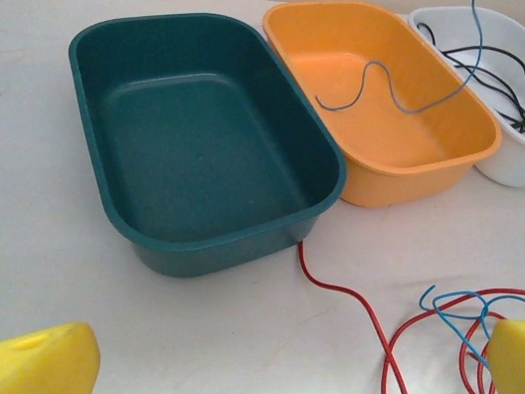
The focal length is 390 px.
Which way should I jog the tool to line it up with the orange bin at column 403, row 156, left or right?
Right, I think.
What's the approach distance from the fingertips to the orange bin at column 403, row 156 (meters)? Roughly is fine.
0.30m more.
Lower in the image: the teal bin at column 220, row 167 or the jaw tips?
The jaw tips are lower in the image.
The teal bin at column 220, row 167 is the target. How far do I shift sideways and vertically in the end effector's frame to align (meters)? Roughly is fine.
Shift 0.06m to the left and 0.05m down.
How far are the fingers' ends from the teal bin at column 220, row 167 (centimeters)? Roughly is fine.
Estimated at 26cm.
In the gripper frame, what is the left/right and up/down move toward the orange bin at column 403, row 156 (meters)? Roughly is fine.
You'd move 0.11m to the right and 0.06m down.
